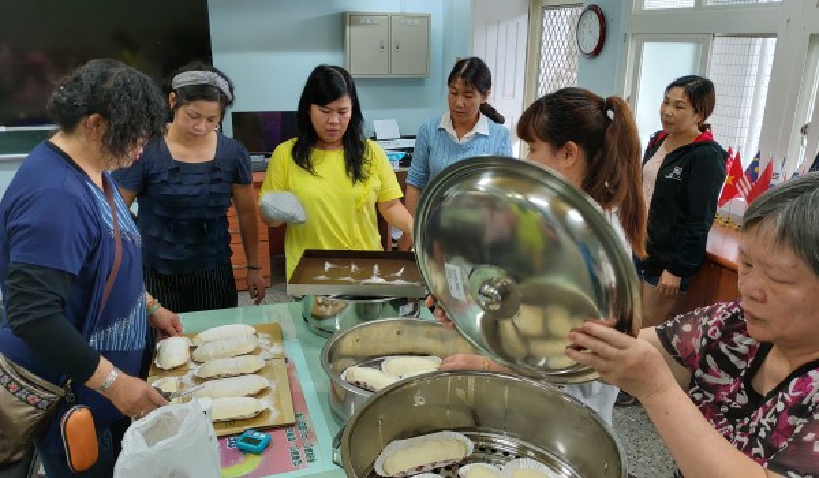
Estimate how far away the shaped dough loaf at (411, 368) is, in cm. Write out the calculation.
Opposite edges: (380, 366), (439, 366)
Real size ≈ 14.1 cm
Size in pixels = 439 - 380 = 59 px
Focal length ≈ 570 px
Depth = focal length × real size / size in pixels = 570 × 14.1 / 59 = 136.2 cm
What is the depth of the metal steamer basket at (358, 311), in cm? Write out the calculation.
Opposite edges: (301, 314), (419, 314)
Real size ≈ 30.6 cm
Size in pixels = 419 - 301 = 118 px
Depth = focal length × real size / size in pixels = 570 × 30.6 / 118 = 147.8 cm
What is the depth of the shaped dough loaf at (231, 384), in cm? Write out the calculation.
Opposite edges: (194, 391), (269, 387)
Real size ≈ 16.2 cm
Size in pixels = √((269 - 194)² + (391 - 387)²) = 75 px
Depth = focal length × real size / size in pixels = 570 × 16.2 / 75 = 123.1 cm
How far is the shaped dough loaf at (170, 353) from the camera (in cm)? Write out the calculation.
Opposite edges: (155, 353), (190, 353)
Real size ≈ 8.4 cm
Size in pixels = 190 - 155 = 35 px
Depth = focal length × real size / size in pixels = 570 × 8.4 / 35 = 136.8 cm
